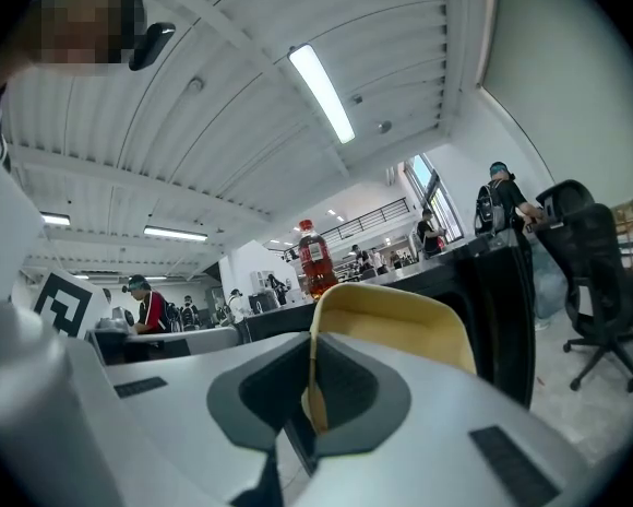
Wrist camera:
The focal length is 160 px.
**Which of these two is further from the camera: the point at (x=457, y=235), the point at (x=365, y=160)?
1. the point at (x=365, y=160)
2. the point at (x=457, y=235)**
2.

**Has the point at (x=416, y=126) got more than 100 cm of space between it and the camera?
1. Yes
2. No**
1.

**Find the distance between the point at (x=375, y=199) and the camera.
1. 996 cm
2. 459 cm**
2.

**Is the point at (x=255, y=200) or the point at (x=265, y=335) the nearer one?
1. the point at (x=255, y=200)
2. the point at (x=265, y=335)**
2.

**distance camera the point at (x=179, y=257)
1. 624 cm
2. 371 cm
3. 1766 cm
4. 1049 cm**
2.

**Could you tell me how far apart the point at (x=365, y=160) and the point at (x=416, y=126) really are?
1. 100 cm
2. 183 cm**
1.

